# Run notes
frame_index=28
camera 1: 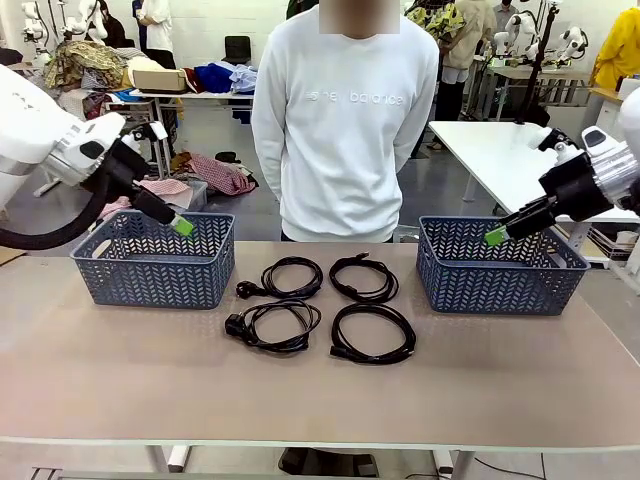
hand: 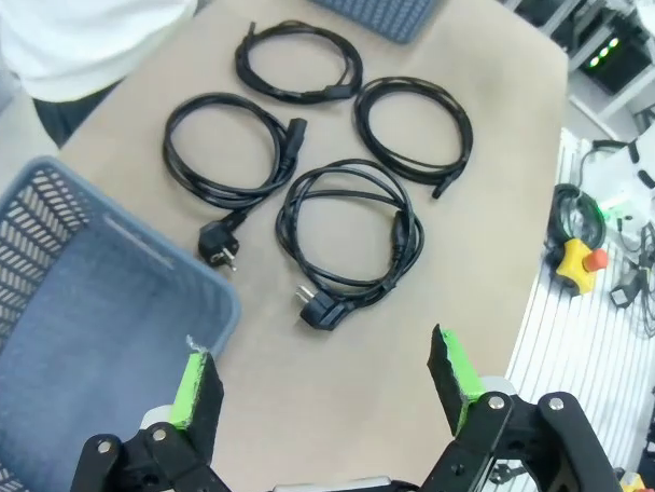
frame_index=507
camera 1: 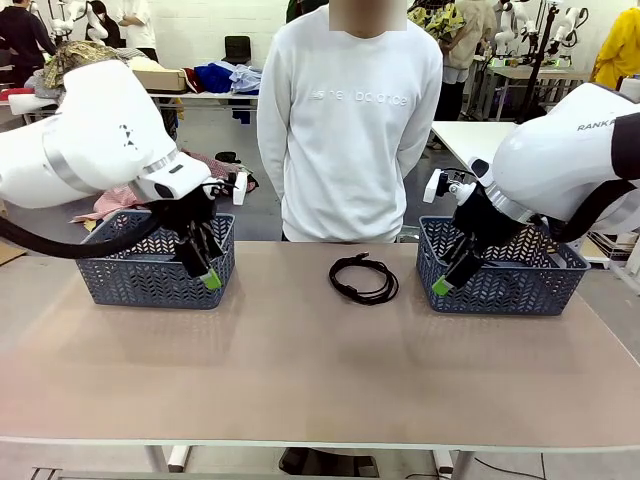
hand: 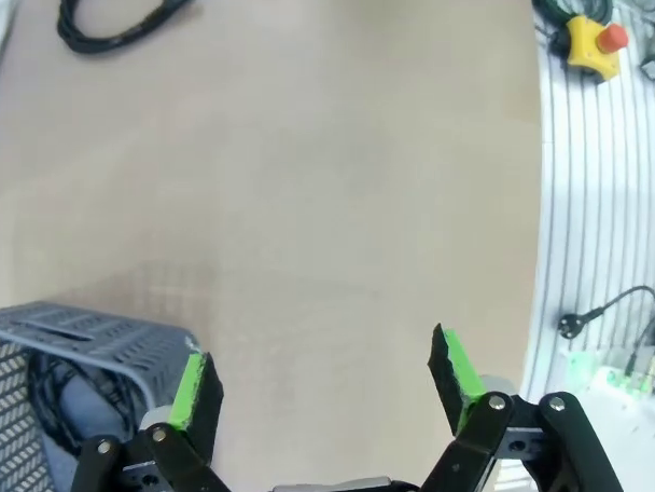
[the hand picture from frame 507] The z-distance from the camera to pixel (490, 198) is 324 millimetres.
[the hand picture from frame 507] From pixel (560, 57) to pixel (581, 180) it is 185 millimetres.
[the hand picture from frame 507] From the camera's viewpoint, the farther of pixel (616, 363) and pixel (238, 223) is pixel (616, 363).
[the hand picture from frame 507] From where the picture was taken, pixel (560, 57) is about 458 millimetres away.
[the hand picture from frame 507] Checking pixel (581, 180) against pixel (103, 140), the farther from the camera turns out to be pixel (581, 180).
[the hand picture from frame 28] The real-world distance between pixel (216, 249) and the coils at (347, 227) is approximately 148 millimetres.
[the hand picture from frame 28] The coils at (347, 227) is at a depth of 432 millimetres.
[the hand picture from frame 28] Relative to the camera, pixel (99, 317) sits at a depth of 342 millimetres.
